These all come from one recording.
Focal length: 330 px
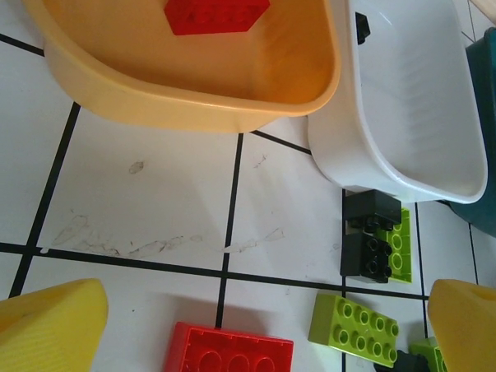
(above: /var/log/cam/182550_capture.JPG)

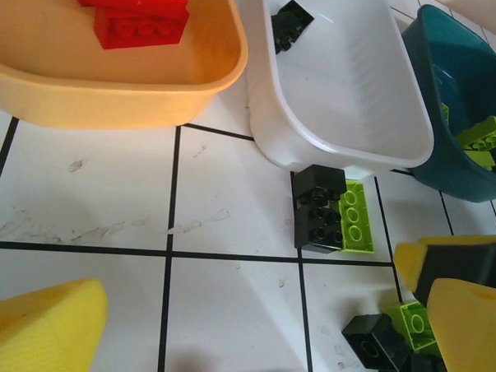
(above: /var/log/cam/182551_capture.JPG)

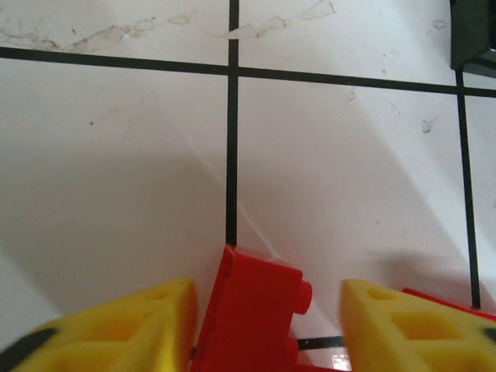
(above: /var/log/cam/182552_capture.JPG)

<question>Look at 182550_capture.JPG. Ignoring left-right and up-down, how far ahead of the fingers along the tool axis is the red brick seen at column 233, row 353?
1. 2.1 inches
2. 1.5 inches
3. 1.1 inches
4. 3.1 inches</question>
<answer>2.</answer>
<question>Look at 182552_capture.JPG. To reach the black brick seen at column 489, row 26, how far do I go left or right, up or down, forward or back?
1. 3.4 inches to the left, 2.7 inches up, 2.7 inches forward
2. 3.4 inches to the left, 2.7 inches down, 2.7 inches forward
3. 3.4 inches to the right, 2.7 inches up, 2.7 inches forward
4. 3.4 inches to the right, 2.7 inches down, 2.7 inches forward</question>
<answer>3.</answer>
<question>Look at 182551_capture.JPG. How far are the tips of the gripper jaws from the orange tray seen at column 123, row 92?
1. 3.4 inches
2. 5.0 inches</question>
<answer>2.</answer>
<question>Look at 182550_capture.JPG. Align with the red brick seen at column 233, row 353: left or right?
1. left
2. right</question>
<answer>1.</answer>
